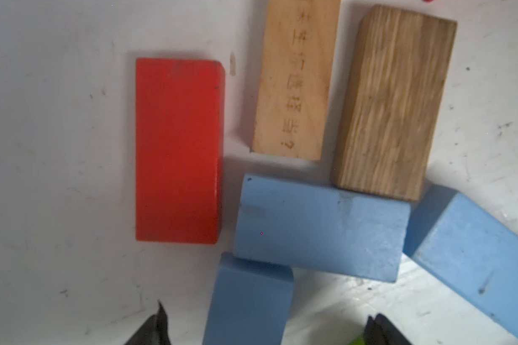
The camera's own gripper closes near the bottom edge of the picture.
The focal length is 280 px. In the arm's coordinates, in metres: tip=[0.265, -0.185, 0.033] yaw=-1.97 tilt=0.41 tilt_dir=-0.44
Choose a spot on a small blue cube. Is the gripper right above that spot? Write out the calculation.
Small blue cube: at (246, 304)
Where the gripper would land: (264, 311)
Error right in the image ≈ -0.007 m
Error up in the image ≈ 0.003 m
Image right, in the arm's axes = (cos(yaw), sin(yaw)) = (cos(-1.97), sin(-1.97)) = (-0.389, -0.921)
Image up, in the arm's axes = (-sin(yaw), cos(yaw)) = (0.921, -0.389)
Move = error right · image right + error up · image up = -0.007 · (-0.389, -0.921) + 0.003 · (0.921, -0.389) = (0.005, 0.005) m
Target = tip + move = (0.265, -0.185) + (0.005, 0.005) = (0.270, -0.180) m
Length of the move = √(0.005² + 0.005²) = 0.007 m
Lined up (within 0.02 m)? 0.007 < 0.02, so yes
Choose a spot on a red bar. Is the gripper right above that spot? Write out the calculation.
Red bar: at (177, 148)
Where the gripper would land: (264, 311)
Error right in the image ≈ -0.030 m
Error up in the image ≈ 0.057 m
Image right, in the arm's axes = (cos(yaw), sin(yaw)) = (cos(-1.97), sin(-1.97)) = (-0.389, -0.921)
Image up, in the arm's axes = (-sin(yaw), cos(yaw)) = (0.921, -0.389)
Move = error right · image right + error up · image up = -0.030 · (-0.389, -0.921) + 0.057 · (0.921, -0.389) = (0.064, 0.005) m
Target = tip + move = (0.265, -0.185) + (0.064, 0.005) = (0.329, -0.180) m
Length of the move = √(0.064² + 0.005²) = 0.064 m
Lined up (within 0.02 m)? 0.064 ≥ 0.02, so no
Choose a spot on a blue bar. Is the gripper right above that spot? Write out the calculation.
Blue bar: at (322, 226)
Where the gripper would land: (264, 311)
Error right in the image ≈ 0.021 m
Error up in the image ≈ 0.030 m
Image right, in the arm's axes = (cos(yaw), sin(yaw)) = (cos(-1.97), sin(-1.97)) = (-0.389, -0.921)
Image up, in the arm's axes = (-sin(yaw), cos(yaw)) = (0.921, -0.389)
Move = error right · image right + error up · image up = 0.021 · (-0.389, -0.921) + 0.030 · (0.921, -0.389) = (0.019, -0.031) m
Target = tip + move = (0.265, -0.185) + (0.019, -0.031) = (0.284, -0.216) m
Length of the move = √(0.019² + (-0.031)²) = 0.036 m
Lined up (within 0.02 m)? 0.036 ≥ 0.02, so no
